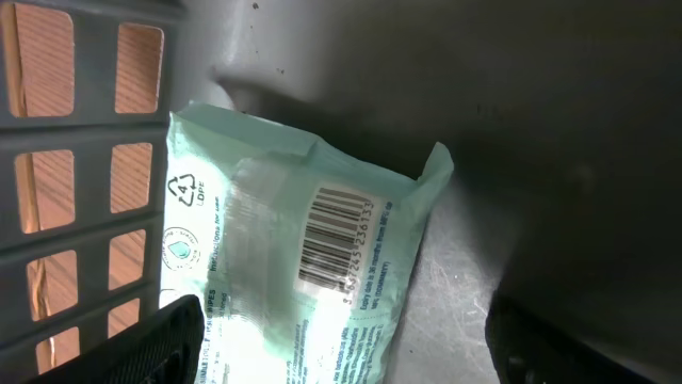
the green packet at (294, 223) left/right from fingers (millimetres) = left 10
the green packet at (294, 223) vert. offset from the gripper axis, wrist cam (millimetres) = up 30
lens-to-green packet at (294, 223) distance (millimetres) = 81
